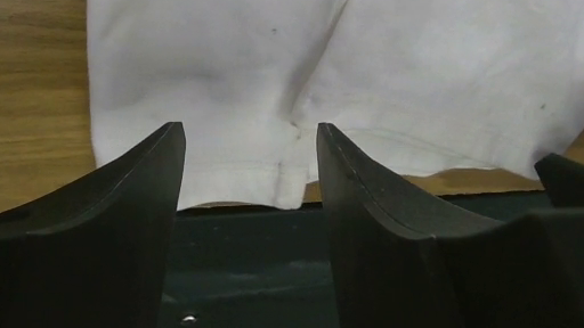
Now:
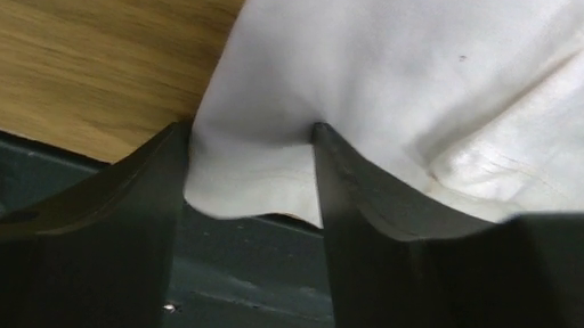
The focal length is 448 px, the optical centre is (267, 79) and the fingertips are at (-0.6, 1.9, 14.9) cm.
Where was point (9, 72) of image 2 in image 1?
out of view
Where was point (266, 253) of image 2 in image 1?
[248, 243]
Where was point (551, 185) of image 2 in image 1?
[400, 105]
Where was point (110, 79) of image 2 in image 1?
[65, 147]
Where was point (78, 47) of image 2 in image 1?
[33, 132]
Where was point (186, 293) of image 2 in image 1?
[199, 301]
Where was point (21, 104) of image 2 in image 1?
[7, 191]
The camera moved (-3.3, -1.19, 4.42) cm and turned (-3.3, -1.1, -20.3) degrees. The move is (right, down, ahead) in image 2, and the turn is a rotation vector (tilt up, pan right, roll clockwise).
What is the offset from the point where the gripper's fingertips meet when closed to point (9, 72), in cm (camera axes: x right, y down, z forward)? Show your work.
In image 1: out of view, so can't triangulate
Estimated depth ≈ 13.8 cm
Right of the camera = (x − centre x) × depth ÷ focal length = (9 − 267) × 13.8 ÷ 448 = -7.9 cm
Down from the camera = (y − centre y) × depth ÷ focal length = (72 − 79) × 13.8 ÷ 448 = -0.2 cm
From the fingertips = (right, down, depth) − fingertips = (-7.9, -0.2, 13.8) − (-0.6, 1.9, 14.9) = (-7.3, -2.1, -1.1) cm
Between the fingers? no
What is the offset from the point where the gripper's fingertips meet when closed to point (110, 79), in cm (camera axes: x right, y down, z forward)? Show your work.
In image 1: (65, 147)
Lens distortion: small
Without the rotation = (65, 147) rotated by (3.3, 1.1, 20.3) degrees = (69, 49)
Shift in x = 69 − 110 = -41 px
Pixels from centre = 69 − 267 = -198 px
Depth = (focal length × move right − pixels from centre × move ahead) ÷ shift = (448 × (-3.3) − (-198) × 4.42) ÷ (-41) = (-1478.4 − (-875.16)) ÷ (-41) = -603.24 ÷ (-41) = 14.7 cm
Right of the camera = (x − centre x) × depth ÷ focal length = (110 − 267) × 14.7 ÷ 448 = -5.2 cm
Down from the camera = (y − centre y) × depth ÷ focal length = (79 − 79) × 14.7 ÷ 448 = 0.0 cm
From the fingertips = (right, down, depth) − fingertips = (-5.2, 0.0, 14.7) − (-0.6, 1.9, 14.9) = (-4.6, -1.9, -0.2) cm
Between the fingers? maybe
